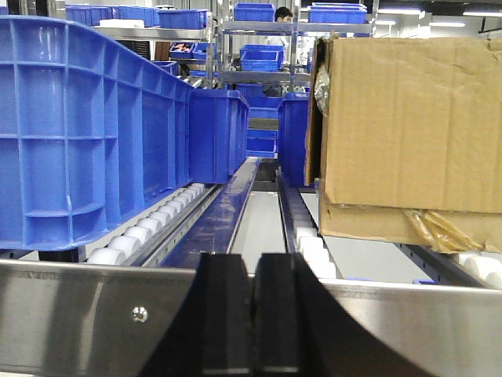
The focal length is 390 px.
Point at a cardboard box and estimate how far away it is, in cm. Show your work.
Location: (407, 133)
Endpoints: (403, 38), (403, 243)
Size in the image = 243 - 38 = 205 px
Real size ≈ 19.2 cm
Distance = focal length × real size / size in the image = 390 × 19.2 / 205 = 36.5 cm
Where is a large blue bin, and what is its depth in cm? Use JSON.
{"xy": [86, 133], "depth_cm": 29.8}
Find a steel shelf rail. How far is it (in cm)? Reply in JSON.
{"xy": [94, 314], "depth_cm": 23.6}
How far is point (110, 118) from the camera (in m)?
0.330
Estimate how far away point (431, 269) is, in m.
0.378
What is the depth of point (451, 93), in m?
0.356
